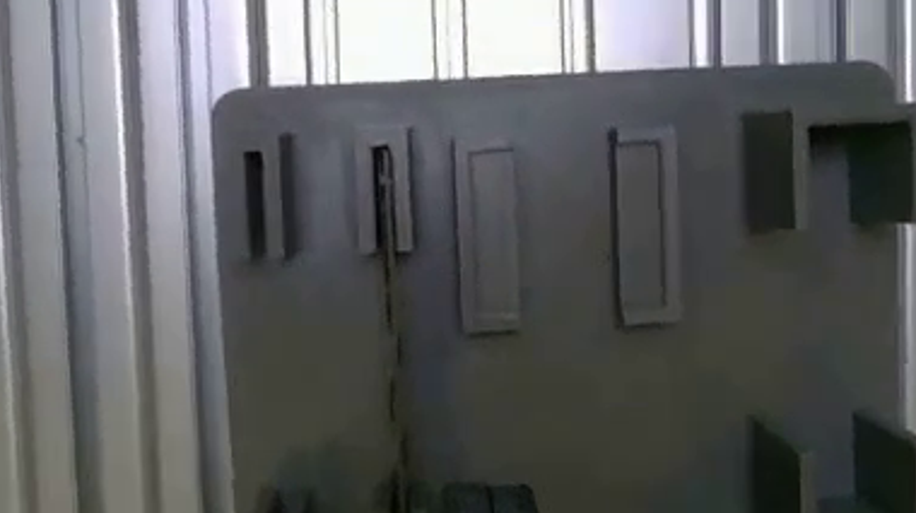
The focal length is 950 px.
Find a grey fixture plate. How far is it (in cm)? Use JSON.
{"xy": [649, 258], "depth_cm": 28.1}
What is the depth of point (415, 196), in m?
0.286
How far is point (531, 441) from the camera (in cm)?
29.1
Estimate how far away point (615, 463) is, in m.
0.291
